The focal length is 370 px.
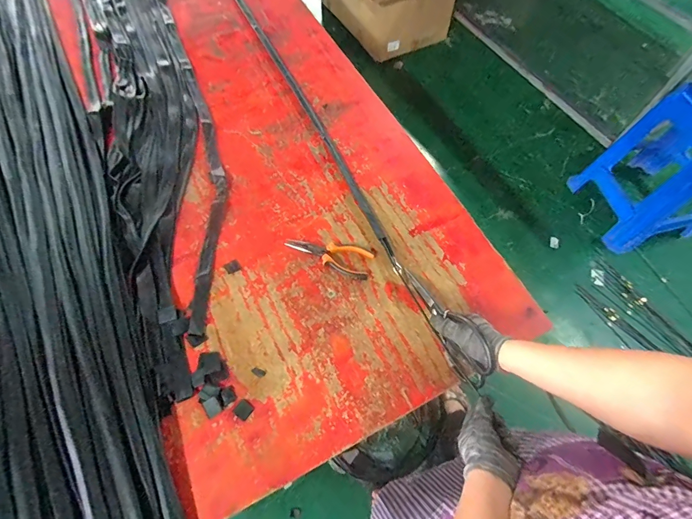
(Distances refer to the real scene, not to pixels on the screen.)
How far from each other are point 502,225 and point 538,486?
1365 mm

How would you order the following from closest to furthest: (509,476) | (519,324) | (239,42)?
(509,476)
(519,324)
(239,42)

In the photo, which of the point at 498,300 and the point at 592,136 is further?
the point at 592,136

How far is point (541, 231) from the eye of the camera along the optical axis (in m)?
1.631

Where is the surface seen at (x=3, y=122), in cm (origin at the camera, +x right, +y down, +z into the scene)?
(-73.0, -29.1, 78.4)

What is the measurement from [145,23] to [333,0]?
1456 mm

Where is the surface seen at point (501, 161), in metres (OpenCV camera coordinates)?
(0.777, -0.489, 1.841)

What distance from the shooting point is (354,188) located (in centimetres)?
75.7

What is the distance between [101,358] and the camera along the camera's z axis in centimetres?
57.1

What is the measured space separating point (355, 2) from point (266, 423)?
2082 millimetres

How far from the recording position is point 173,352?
0.601 m

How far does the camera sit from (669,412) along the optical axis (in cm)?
32.6

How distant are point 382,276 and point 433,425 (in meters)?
0.779

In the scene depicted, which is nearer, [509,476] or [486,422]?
[509,476]

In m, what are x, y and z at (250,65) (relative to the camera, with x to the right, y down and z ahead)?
(-0.241, -0.487, 0.926)

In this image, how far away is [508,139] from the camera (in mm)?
1903

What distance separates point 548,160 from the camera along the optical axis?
5.901ft

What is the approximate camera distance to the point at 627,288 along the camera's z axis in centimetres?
149.5

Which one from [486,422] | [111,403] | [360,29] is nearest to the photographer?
[486,422]

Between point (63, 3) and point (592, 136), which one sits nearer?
point (63, 3)

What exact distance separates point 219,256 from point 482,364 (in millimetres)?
488

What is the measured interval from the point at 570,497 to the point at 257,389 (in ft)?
1.404

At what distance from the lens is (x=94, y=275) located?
0.643 meters
